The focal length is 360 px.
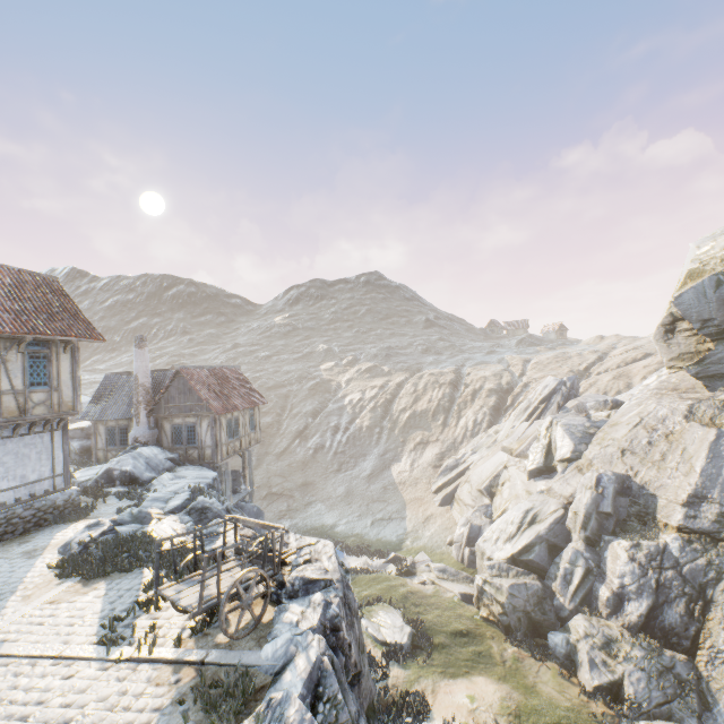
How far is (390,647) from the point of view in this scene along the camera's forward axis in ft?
54.1

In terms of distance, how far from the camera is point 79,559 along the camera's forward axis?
1020cm

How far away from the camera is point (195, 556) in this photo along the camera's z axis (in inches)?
306

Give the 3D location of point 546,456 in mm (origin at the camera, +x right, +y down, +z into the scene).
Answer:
(13628, 6960, 26672)

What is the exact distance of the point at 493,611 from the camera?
1858 centimetres

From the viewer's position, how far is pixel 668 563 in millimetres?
15984

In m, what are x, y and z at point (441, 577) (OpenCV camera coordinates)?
(5.21, 14.07, 23.64)

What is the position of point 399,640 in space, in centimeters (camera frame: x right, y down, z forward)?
(176, 1293, 1678)

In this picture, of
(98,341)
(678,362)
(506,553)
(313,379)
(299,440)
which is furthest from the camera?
(313,379)

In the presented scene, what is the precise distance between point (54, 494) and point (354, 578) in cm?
1842

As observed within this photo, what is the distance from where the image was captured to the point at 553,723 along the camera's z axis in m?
12.1

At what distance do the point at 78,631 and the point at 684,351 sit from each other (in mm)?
30951

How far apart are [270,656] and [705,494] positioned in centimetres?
1993

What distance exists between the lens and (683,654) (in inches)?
561

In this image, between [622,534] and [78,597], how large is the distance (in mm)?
22205

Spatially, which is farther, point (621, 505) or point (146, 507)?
point (621, 505)

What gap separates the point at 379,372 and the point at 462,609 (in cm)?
5060

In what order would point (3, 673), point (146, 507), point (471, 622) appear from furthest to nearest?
point (471, 622) → point (146, 507) → point (3, 673)

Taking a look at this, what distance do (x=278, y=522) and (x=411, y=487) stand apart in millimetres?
13788

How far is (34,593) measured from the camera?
8.92 m

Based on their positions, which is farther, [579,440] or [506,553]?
[579,440]

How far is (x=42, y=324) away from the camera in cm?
1348

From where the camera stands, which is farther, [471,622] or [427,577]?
[427,577]
